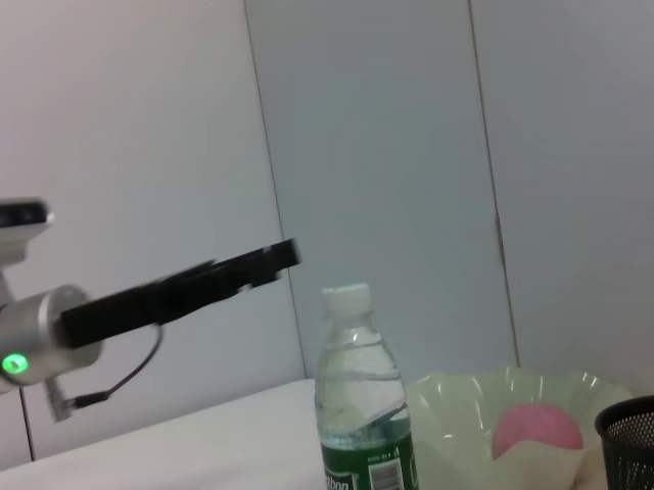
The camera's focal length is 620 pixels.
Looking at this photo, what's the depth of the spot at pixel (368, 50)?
71.5 centimetres

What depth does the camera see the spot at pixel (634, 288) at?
51.6 centimetres

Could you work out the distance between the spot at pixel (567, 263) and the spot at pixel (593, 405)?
12.4 centimetres

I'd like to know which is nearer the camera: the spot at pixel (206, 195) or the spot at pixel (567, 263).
the spot at pixel (567, 263)

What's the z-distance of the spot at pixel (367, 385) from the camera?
38.2 centimetres

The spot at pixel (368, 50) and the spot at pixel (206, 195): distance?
30.7 centimetres

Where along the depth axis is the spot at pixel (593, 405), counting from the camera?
53.8 centimetres

